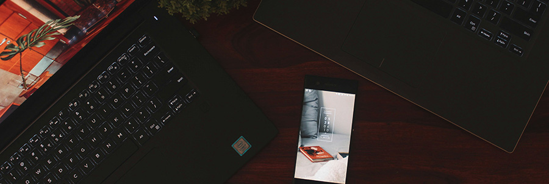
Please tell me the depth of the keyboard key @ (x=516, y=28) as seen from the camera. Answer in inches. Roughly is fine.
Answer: approximately 20 in
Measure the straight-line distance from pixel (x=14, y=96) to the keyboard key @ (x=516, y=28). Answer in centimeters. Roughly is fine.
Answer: approximately 61 cm
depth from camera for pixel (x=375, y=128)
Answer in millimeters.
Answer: approximately 542 mm
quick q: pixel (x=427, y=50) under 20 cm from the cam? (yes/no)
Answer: no
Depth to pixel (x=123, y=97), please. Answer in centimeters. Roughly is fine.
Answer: approximately 50 cm
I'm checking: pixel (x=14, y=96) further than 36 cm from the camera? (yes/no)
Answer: yes
